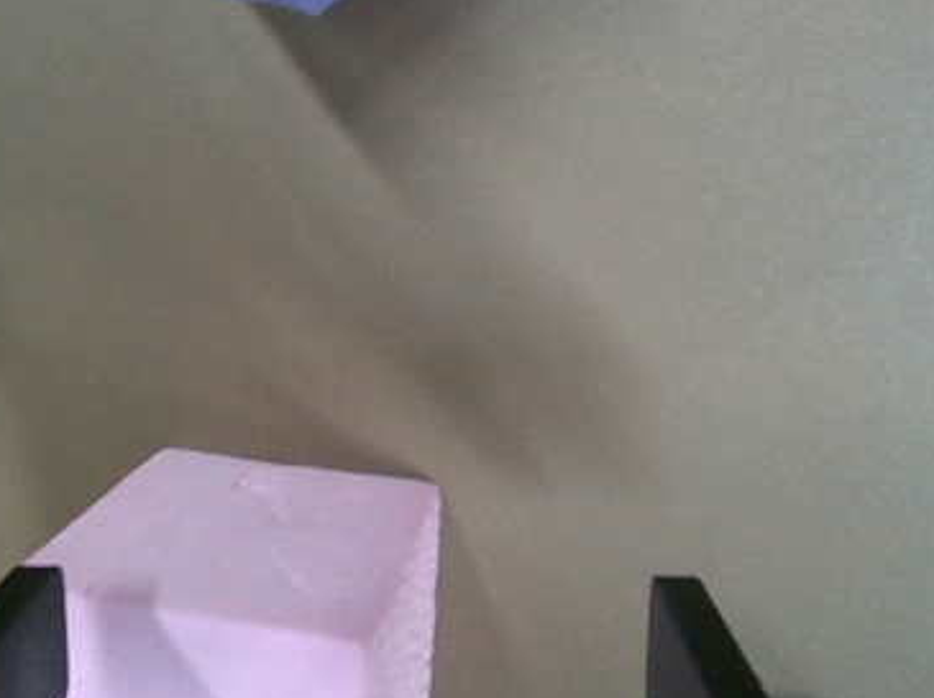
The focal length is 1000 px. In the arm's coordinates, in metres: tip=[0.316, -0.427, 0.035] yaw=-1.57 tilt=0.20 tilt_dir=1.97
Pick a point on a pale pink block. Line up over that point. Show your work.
Pale pink block: at (236, 676)
Spot straight below the gripper: (360, 626)
Error right in the image ≈ -0.017 m
Error up in the image ≈ -0.002 m
Image right, in the arm's axes = (cos(yaw), sin(yaw)) = (cos(-1.57), sin(-1.57)) = (0.001, -1.000)
Image up, in the arm's axes = (-sin(yaw), cos(yaw)) = (1.000, 0.001)
Move = error right × image right + error up × image up = -0.017 × (0.001, -1.000) + (-0.002) × (1.000, 0.001) = (-0.002, 0.017) m
Target = tip + move = (0.316, -0.427) + (-0.002, 0.017) = (0.314, -0.410) m
Length of the move = √((-0.002)² + 0.017²) = 0.017 m
Already lined up (within 0.02 m)? 0.017 < 0.02, so yes
